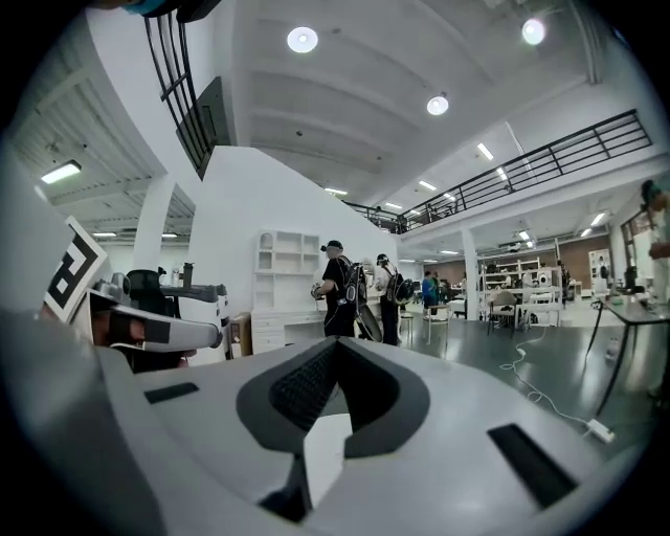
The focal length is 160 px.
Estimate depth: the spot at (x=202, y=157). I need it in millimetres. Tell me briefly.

Along the camera's viewing axis, the spot at (x=202, y=157) is 2333 millimetres out.

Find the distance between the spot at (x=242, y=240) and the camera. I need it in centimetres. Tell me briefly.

The camera sees the spot at (x=242, y=240) at a depth of 241.9 centimetres.

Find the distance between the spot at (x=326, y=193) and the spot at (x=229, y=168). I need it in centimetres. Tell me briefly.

The distance from the spot at (x=326, y=193) to the spot at (x=229, y=168) is 203.6 centimetres.

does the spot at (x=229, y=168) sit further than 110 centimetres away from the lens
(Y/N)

Y

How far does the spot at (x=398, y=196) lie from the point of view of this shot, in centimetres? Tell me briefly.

The spot at (x=398, y=196) lies at roughly 814.3 centimetres from the camera.

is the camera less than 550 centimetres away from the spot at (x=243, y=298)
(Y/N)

Y

